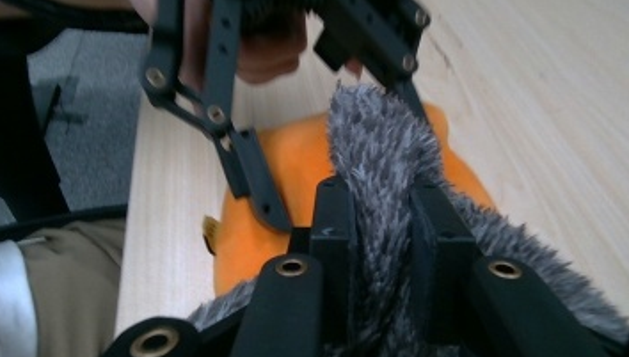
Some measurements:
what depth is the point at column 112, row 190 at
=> 107.9 centimeters.
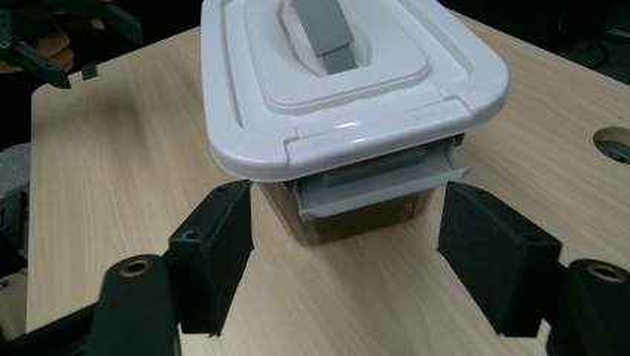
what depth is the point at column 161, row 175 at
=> 34.2 centimeters.
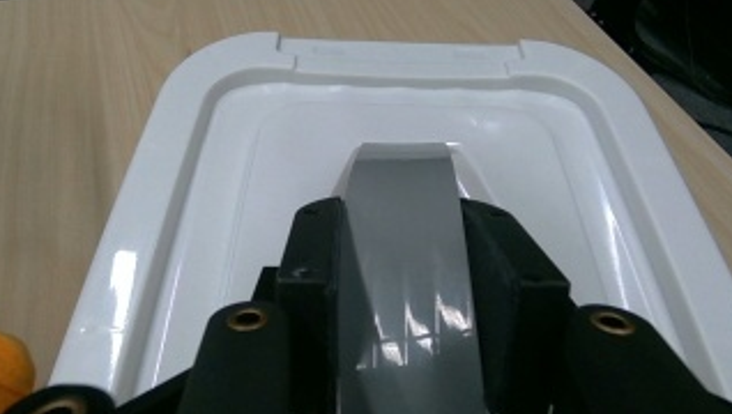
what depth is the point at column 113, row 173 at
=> 31.0 centimeters.
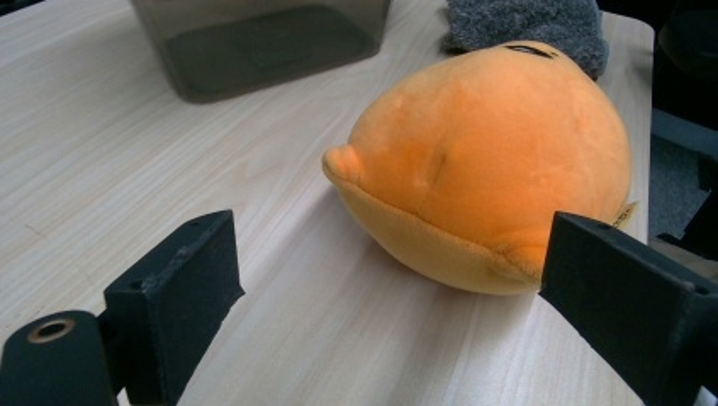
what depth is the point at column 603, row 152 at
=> 15.1 centimeters.
